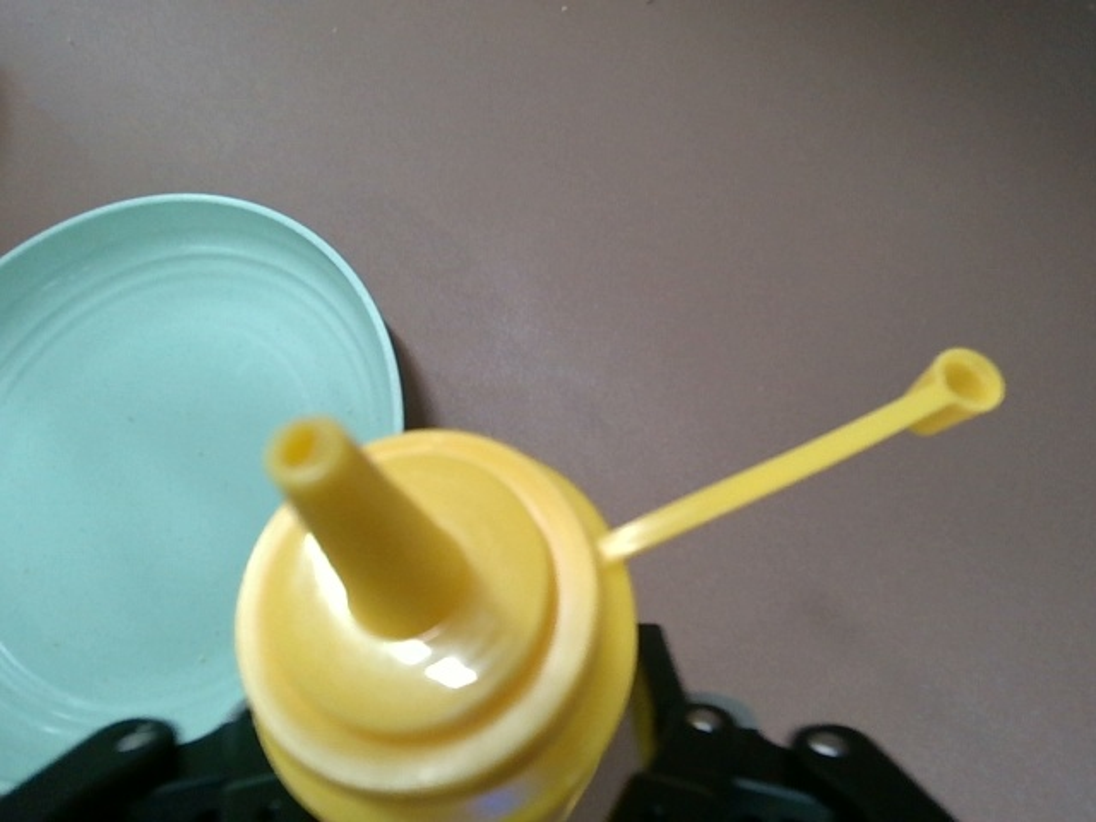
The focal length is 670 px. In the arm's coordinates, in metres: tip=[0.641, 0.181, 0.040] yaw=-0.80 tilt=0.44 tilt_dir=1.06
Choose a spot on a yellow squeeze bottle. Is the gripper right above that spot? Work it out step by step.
Yellow squeeze bottle: pixel (435, 615)
Where the gripper would land: (508, 655)
Gap right in the image ~ 0.007 m (measured parallel to the ground, though from here the point appears left of the landing spot)
Gap up in the image ~ 0.009 m
Image right, in the arm's axes = (cos(yaw), sin(yaw)) = (cos(-0.80), sin(-0.80)) = (0.697, -0.717)
Image up, in the arm's axes = (-sin(yaw), cos(yaw)) = (0.717, 0.697)
Move = gap right * image right + gap up * image up = 0.007 * (0.697, -0.717) + 0.009 * (0.717, 0.697) = (0.011, 0.001) m
New position = tip + move = (0.641, 0.181) + (0.011, 0.001) = (0.652, 0.182) m
Distance to move = sqrt(0.011**2 + 0.001**2) = 0.011 m
Lined up (within 0.02 m)? 0.011 < 0.02, so yes
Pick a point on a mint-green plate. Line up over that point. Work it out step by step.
Mint-green plate: pixel (177, 324)
Where the gripper would land: (508, 655)
Gap right in the image ~ -0.135 m
Gap up in the image ~ 0.117 m
Image right, in the arm's axes = (cos(yaw), sin(yaw)) = (cos(-0.80), sin(-0.80)) = (0.697, -0.717)
Image up, in the arm's axes = (-sin(yaw), cos(yaw)) = (0.717, 0.697)
Move = gap right * image right + gap up * image up = -0.135 * (0.697, -0.717) + 0.117 * (0.717, 0.697) = (-0.010, 0.178) m
New position = tip + move = (0.641, 0.181) + (-0.010, 0.178) = (0.631, 0.359) m
Distance to move = sqrt((-0.010)**2 + 0.178**2) = 0.178 m
Lined up to begin with (within 0.02 m)? 0.178 >= 0.02, so no
